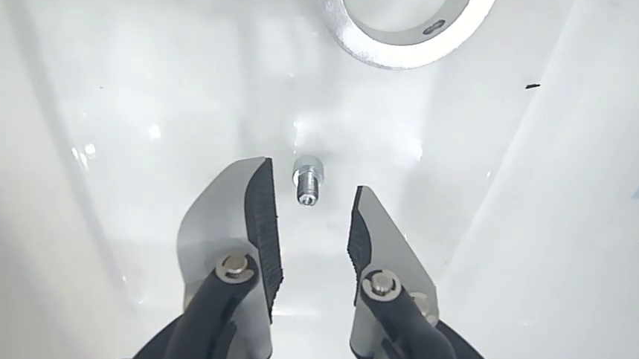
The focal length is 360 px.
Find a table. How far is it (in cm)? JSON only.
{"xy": [68, 96], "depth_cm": 12.8}
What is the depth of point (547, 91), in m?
0.12
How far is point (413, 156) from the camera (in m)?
0.14
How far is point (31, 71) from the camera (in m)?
0.12
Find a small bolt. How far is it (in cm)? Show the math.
Location: (306, 178)
Endpoints: (308, 155), (308, 206)
Size in the image = 206 - 155 = 51 px
Actual size ~ 2.0 cm
Distance from the camera = focal length * actual size / size in the image = 360 * 2.0 / 51 = 14.1 cm
